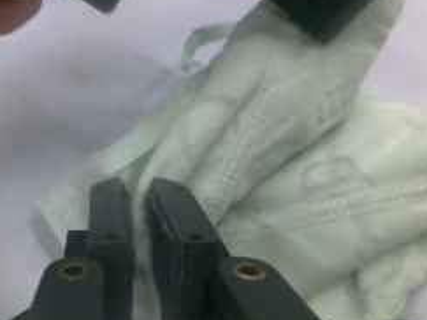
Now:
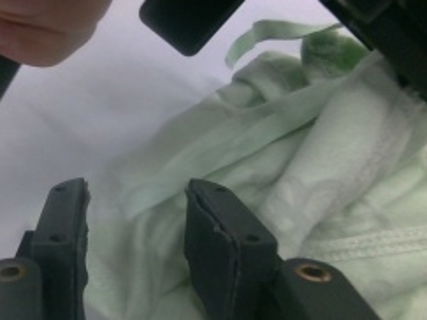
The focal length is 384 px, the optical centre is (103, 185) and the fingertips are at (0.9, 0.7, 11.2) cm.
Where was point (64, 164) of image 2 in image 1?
[48, 142]
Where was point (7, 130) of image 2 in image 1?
out of view
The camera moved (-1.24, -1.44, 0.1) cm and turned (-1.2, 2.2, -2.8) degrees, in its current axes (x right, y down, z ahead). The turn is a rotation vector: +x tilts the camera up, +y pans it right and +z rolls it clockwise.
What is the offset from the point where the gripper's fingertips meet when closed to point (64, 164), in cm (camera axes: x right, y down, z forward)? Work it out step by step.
Same point in image 1: (48, 142)
Lens distortion: small
With the camera's turn undone = (48, 142) rotated by (1.2, -2.2, 2.8) degrees = (35, 131)
Parallax in y = 131 - 164 = -33 px
Pixels from centre = 131 - 185 = -54 px
Depth = (focal length × move down - pixels from centre × move ahead) / parallax = (384 × (-1.44) - (-54) × 0.1) / (-33) = (-552.96 - (-5.4)) / (-33) = -547.56 / (-33) = 16.6 cm
Right of the camera = (x - centre x) × depth / focal length = (64 - 103) × 16.6 / 384 = -1.7 cm
Down from the camera = (y - centre y) × depth / focal length = (164 - 185) × 16.6 / 384 = -0.9 cm
Offset = (right, down, depth) - fingertips = (-1.7, -0.9, 16.6) - (0.9, 0.7, 11.2) = (-2.6, -1.6, 5.4) cm
Between the fingers? no
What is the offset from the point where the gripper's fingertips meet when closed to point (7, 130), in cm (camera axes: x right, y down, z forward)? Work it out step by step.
Same point in image 1: out of view, so can't triangulate
Depth by eye ≈ 17.8 cm
Right of the camera = (x - centre x) × depth / focal length = (7 - 103) × 17.8 / 384 = -4.5 cm
Down from the camera = (y - centre y) × depth / focal length = (130 - 185) × 17.8 / 384 = -2.5 cm
Offset = (right, down, depth) - fingertips = (-4.5, -2.5, 17.8) - (0.9, 0.7, 11.2) = (-5.4, -3.2, 6.6) cm
Between the fingers? no
